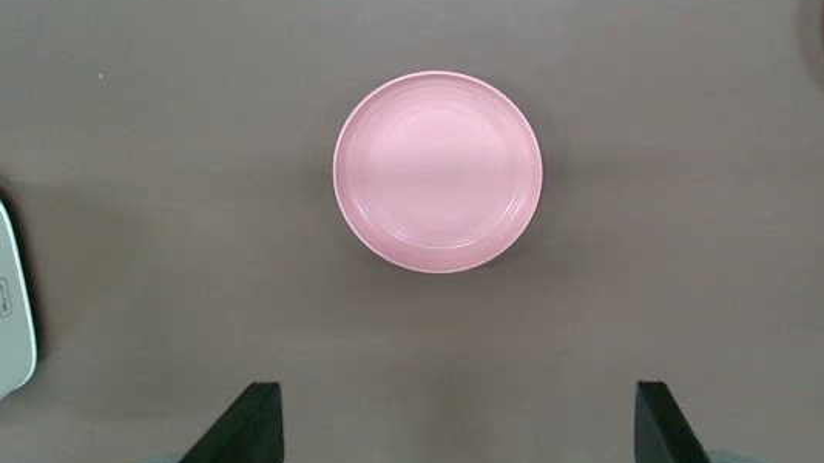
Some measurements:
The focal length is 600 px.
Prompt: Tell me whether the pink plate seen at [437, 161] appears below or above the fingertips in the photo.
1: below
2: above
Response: 2

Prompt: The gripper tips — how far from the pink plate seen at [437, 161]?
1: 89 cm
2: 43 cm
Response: 2

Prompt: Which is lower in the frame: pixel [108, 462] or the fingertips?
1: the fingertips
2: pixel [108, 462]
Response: 2

